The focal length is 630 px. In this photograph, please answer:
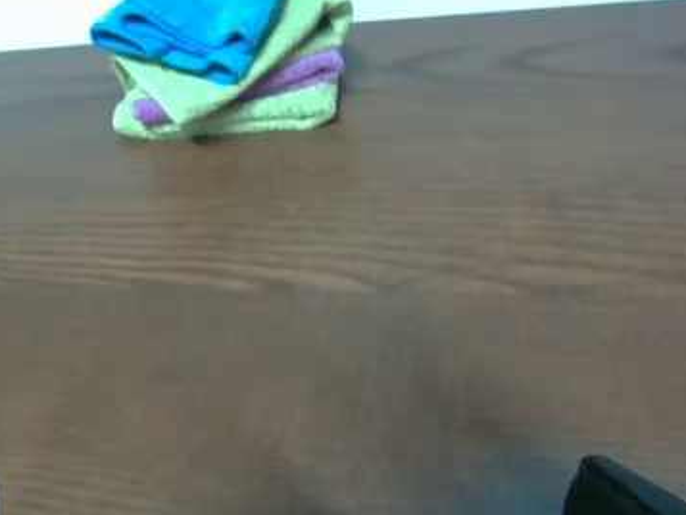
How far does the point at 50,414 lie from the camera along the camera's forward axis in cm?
28.0

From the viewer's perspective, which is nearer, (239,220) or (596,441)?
(596,441)

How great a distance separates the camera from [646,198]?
1.186 ft

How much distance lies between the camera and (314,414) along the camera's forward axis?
0.273 m

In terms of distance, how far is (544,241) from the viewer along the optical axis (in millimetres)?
343

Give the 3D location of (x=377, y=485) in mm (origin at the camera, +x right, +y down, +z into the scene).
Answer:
(13, 89, 246)

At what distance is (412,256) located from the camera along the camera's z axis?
342 mm

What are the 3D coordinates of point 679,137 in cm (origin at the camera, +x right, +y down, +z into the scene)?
(20.3, -7.3, 40.2)

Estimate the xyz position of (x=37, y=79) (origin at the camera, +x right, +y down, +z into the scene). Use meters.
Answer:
(-0.292, -0.170, 0.568)

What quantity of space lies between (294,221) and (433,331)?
11.5 cm

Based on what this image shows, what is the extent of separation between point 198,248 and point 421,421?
0.554 feet

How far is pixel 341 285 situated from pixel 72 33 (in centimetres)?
48.8

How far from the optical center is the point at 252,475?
0.252 meters

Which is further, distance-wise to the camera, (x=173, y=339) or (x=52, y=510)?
(x=173, y=339)

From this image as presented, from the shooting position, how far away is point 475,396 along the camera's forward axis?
0.274 m

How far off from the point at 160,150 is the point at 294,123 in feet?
0.332

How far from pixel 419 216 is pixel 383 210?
22mm

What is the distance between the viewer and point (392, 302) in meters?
0.319

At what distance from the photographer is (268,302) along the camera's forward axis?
0.325m

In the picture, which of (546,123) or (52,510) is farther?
(546,123)

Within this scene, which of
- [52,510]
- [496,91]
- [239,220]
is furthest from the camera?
[496,91]

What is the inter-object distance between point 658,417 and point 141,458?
0.699 feet

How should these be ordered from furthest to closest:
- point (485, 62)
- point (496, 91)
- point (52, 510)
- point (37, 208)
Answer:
point (485, 62), point (496, 91), point (37, 208), point (52, 510)
